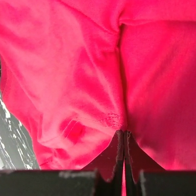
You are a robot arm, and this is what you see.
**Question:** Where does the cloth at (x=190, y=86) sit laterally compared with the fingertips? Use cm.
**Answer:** 3.5 cm right

